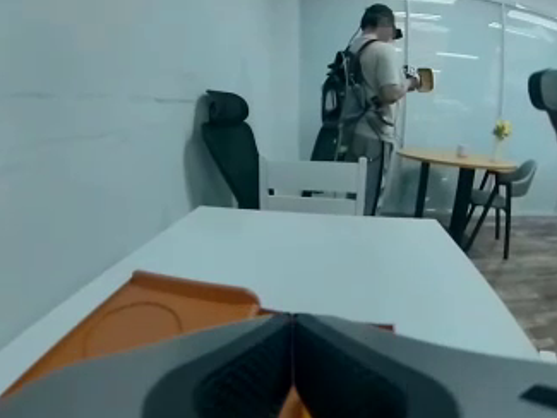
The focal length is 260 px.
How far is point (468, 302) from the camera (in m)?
0.295
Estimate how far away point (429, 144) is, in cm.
247.6
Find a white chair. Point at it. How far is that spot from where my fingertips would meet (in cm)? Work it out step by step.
Where the fingertips would meet: at (310, 307), depth ≈ 11.0 cm
White chair: at (314, 187), depth ≈ 85.6 cm
Forward = object depth - fingertip depth = 85.6 - 11.0 = 74.6 cm
Right of the fingertips ≈ 6.4 cm
Down from the fingertips ≈ -5.7 cm
Distance = √(forward² + right² + down²) = √(74.6² + 6.4² + (-5.7)²) = 75.1 cm
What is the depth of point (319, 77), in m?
2.431
